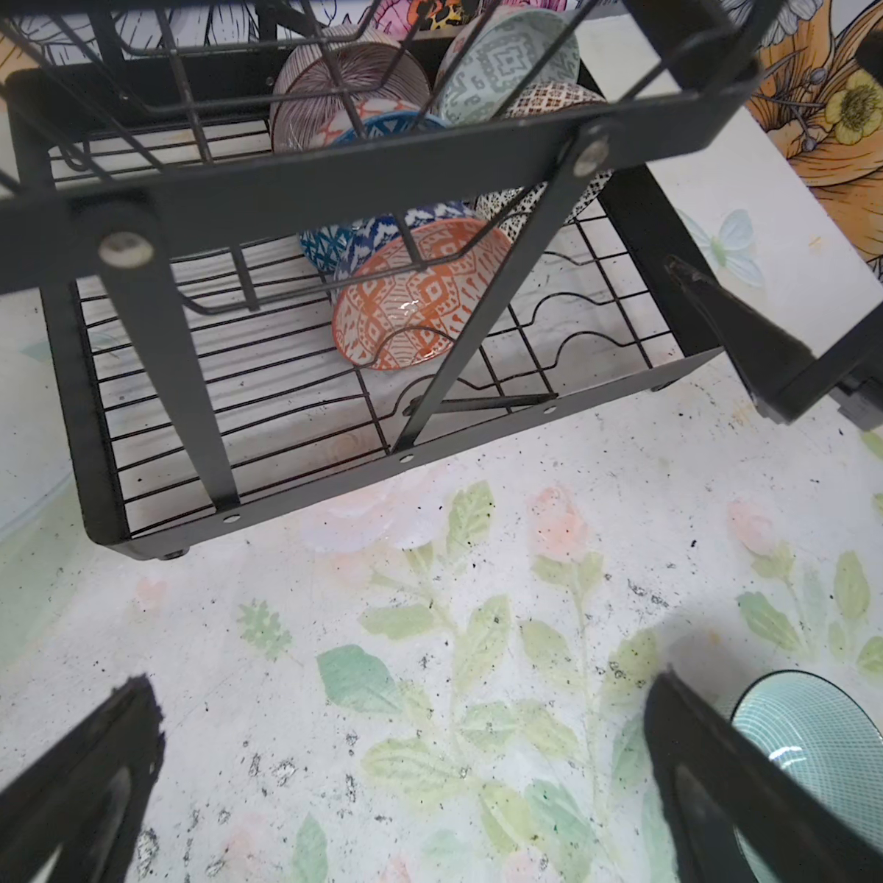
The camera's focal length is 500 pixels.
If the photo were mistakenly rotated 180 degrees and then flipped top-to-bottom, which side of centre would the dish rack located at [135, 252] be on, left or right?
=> right
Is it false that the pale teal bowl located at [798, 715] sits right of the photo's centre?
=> no
